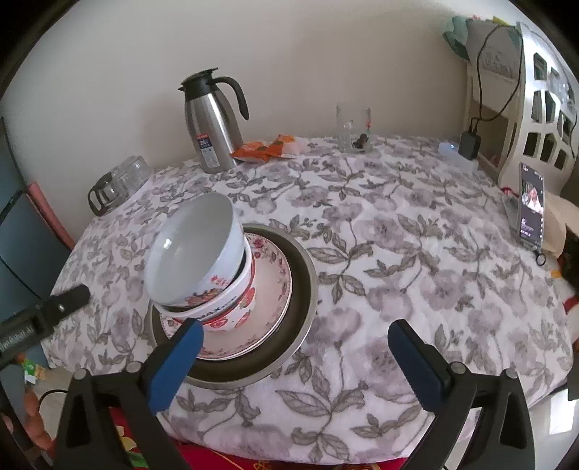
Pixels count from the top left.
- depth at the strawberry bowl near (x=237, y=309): 19.7 cm
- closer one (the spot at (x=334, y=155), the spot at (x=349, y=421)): the spot at (x=349, y=421)
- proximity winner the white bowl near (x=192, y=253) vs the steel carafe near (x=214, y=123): the white bowl
